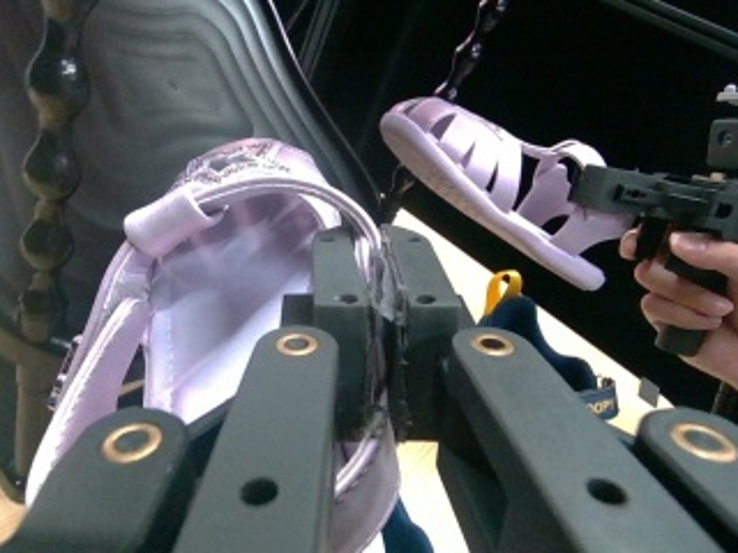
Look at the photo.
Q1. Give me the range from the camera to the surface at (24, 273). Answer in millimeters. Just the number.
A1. 185

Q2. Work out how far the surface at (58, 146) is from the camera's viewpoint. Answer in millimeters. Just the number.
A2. 142

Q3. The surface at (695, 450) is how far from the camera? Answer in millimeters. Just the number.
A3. 58

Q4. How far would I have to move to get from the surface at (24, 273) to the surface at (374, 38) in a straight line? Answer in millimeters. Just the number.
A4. 1428

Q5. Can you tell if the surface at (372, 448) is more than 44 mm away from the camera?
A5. Yep.

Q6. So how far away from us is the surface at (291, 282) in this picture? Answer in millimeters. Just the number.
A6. 142

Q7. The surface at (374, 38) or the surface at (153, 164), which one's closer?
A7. surface at (153, 164)

